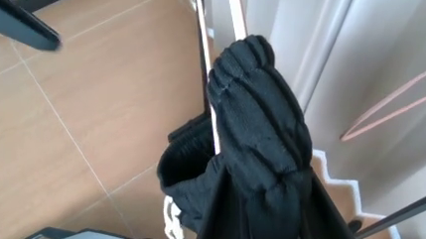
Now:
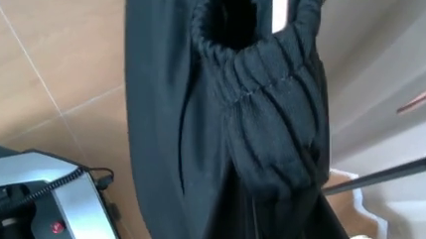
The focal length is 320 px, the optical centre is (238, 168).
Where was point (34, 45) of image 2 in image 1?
[83, 139]
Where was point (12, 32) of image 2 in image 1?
[66, 131]
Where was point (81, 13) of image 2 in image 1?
[120, 107]
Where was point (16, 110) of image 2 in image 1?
[71, 196]
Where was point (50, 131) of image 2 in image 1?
[99, 211]
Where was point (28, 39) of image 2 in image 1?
[79, 135]
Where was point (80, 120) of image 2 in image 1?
[125, 198]
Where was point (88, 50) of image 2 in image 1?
[128, 136]
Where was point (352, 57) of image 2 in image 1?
[359, 109]
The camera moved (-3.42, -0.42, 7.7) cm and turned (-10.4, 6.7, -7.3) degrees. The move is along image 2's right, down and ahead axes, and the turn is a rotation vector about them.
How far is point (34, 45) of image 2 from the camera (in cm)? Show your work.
Match in image 1: (83, 139)
Lens distortion: small
Corrected for the turn = (83, 139) rotated by (10.4, -6.7, 7.3) degrees = (36, 50)
Shift in y = 50 - 45 = 5 px, too small to triangulate
Estimated depth: about 115.9 cm
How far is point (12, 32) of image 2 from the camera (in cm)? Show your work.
Match in image 1: (66, 131)
Lens distortion: too large to triangulate
Estimated depth: about 114.8 cm
